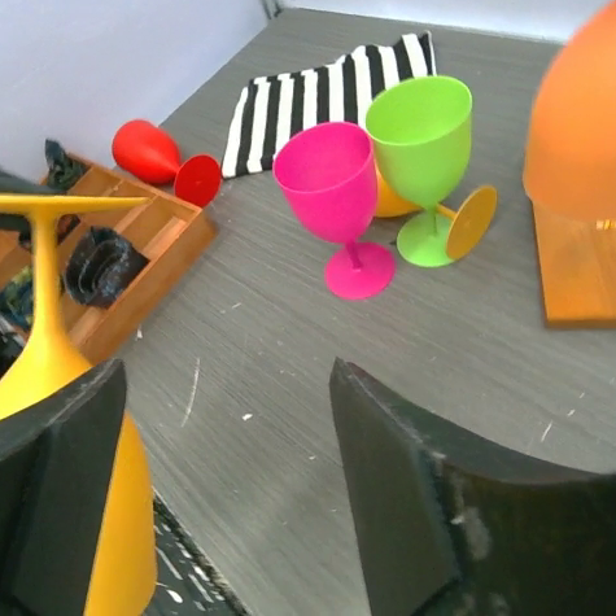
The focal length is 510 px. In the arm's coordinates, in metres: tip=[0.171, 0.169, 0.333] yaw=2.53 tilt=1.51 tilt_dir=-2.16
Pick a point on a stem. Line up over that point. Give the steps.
Stem: at (352, 256)
Spot straight below the gripper: (387, 564)
Gap right in the image ≈ 0.017 m (as if seen from straight overhead; perspective puts the point's pixel left of the landing spot)
Gap up in the image ≈ 0.283 m
Image right, in the arm's axes = (cos(yaw), sin(yaw)) = (cos(2.53), sin(2.53)) = (-0.819, 0.574)
Image up, in the arm's axes = (-sin(yaw), cos(yaw)) = (-0.574, -0.819)
Move = gap right × image right + gap up × image up = 0.017 × (-0.819, 0.574) + 0.283 × (-0.574, -0.819) = (-0.176, -0.222) m
Target = tip + move = (0.171, 0.169) + (-0.176, -0.222) = (-0.005, -0.053) m
Distance to move = √((-0.176)² + (-0.222)²) = 0.283 m
Lined up already (within 0.02 m)? 0.283 ≥ 0.02, so no
